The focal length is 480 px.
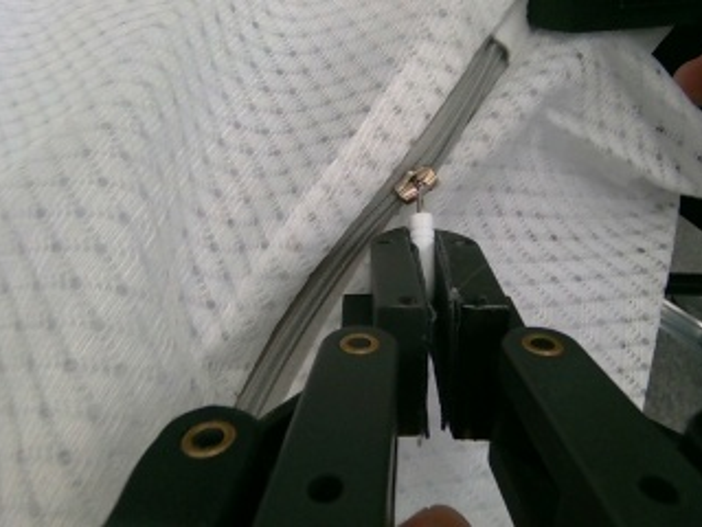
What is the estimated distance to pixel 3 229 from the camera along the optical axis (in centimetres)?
10.3

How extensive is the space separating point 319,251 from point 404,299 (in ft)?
0.089

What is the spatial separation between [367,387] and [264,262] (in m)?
0.042

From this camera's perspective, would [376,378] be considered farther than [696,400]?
No

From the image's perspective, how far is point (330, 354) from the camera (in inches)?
2.72

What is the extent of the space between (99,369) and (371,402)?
0.066 m

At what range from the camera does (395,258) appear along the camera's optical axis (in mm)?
91

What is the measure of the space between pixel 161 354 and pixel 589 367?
7.2cm

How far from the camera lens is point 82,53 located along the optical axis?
0.138 m

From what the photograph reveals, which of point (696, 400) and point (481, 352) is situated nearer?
point (481, 352)

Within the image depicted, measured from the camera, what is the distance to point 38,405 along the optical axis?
9.5cm

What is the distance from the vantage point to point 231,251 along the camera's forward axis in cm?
9.7

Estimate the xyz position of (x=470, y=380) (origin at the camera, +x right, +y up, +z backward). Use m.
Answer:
(0.019, -0.019, -0.077)

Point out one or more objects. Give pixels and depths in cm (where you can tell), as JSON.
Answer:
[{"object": "grey zipper", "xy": [369, 236]}, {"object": "small brass zip slider", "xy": [415, 183], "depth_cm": 11.1}]

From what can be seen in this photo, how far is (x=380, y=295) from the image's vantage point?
0.080m

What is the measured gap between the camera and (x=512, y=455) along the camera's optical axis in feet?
0.222

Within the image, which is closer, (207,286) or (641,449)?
(641,449)

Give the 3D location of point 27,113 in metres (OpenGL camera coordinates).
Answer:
(-0.083, 0.038, -0.125)
